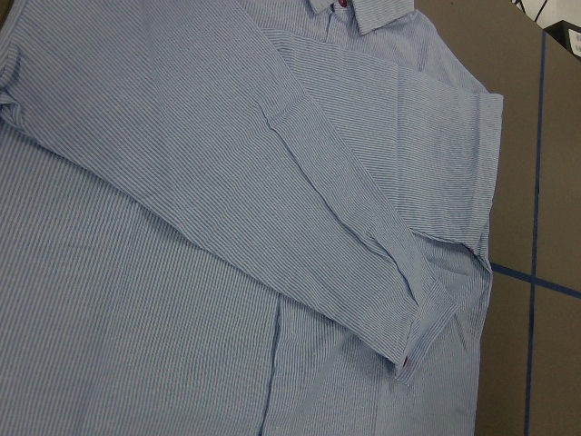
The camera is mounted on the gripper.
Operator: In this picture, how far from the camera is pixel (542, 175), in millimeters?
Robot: 623mm
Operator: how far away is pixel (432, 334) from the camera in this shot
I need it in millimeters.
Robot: 443mm
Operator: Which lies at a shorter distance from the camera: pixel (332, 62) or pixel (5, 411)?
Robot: pixel (5, 411)
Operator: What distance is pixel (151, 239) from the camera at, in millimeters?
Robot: 314mm
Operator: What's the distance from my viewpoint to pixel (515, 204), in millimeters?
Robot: 578mm
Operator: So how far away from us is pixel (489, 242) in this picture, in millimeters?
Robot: 538mm
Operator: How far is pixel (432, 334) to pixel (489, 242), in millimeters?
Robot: 170mm
